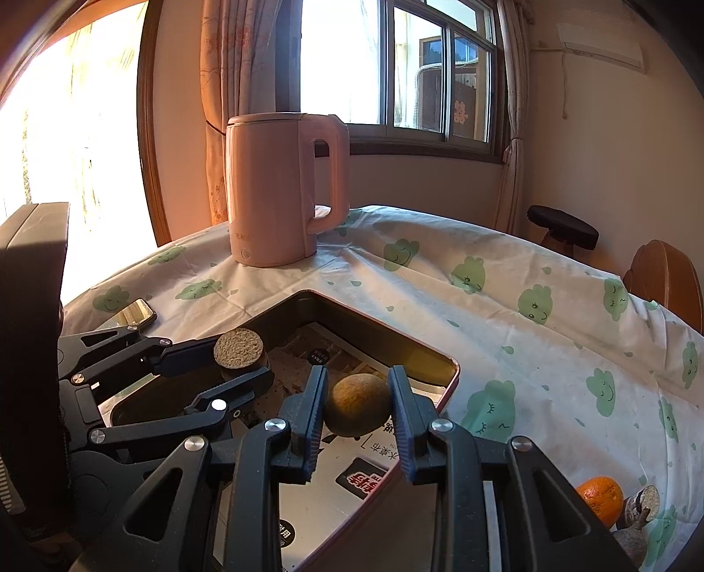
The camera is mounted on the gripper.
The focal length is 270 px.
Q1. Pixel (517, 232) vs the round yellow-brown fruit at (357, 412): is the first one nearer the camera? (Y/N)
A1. N

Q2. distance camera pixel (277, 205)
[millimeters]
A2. 329 mm

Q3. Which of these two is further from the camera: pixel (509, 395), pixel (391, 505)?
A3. pixel (509, 395)

